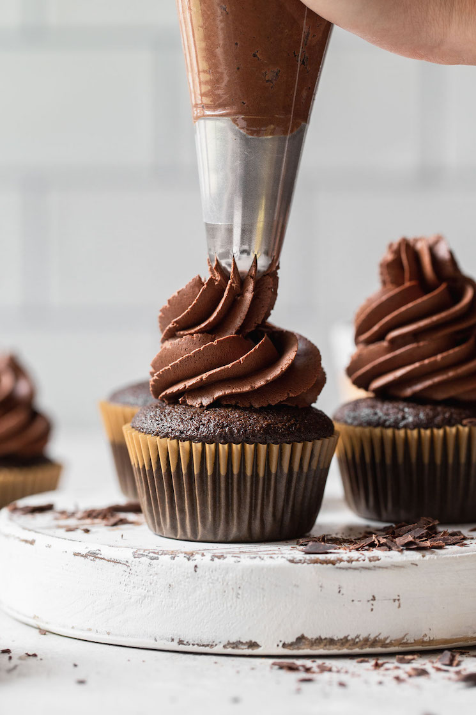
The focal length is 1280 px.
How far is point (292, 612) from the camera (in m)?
0.387
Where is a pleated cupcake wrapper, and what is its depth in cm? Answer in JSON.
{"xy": [229, 488], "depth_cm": 41.7}
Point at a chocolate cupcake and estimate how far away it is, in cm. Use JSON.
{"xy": [231, 419], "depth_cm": 41.6}
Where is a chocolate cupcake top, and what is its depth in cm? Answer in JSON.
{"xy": [234, 424], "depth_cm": 41.4}
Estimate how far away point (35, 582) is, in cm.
41.5
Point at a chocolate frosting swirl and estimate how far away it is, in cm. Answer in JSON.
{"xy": [231, 346], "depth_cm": 42.2}
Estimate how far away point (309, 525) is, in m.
0.431
